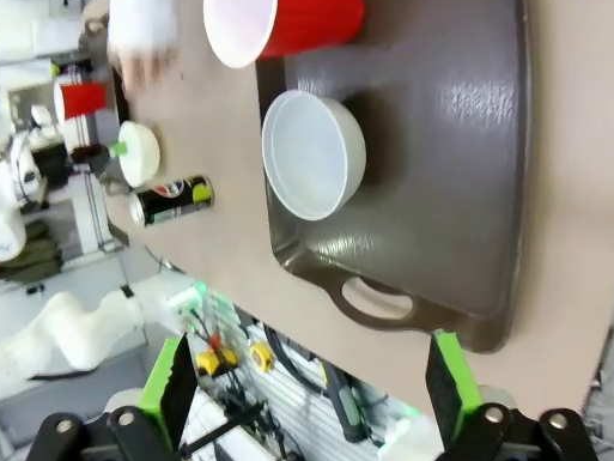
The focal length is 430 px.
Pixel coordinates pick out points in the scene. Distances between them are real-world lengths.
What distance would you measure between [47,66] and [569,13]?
447.4 centimetres

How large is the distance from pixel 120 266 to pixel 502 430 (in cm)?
482.9

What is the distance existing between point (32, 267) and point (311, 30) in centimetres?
421.0

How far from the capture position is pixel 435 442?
559mm

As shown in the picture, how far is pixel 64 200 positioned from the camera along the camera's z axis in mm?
4117

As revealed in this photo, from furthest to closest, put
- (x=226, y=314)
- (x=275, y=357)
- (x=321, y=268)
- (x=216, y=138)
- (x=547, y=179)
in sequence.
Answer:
1. (x=226, y=314)
2. (x=275, y=357)
3. (x=216, y=138)
4. (x=321, y=268)
5. (x=547, y=179)

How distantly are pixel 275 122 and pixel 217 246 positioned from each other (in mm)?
317

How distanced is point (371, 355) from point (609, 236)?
29.1 cm

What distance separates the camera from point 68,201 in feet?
13.61

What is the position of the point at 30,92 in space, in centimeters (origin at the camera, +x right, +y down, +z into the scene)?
(-268.6, -132.9, 347.6)

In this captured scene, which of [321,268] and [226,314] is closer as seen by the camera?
[321,268]

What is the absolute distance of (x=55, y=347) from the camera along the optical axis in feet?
2.97

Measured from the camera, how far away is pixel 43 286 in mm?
3897

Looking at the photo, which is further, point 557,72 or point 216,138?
point 216,138

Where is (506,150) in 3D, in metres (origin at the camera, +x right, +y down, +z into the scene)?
(0.144, -0.057, 0.286)

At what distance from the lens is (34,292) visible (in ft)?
12.57

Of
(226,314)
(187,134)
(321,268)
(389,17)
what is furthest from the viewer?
(226,314)

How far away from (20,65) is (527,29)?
4.45 m

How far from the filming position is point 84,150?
70.5cm

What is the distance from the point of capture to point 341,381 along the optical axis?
0.72m

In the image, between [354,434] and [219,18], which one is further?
[354,434]

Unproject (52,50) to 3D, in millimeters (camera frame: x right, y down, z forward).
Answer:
(-2466, -1729, 3445)

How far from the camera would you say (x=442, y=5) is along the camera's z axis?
0.28 metres
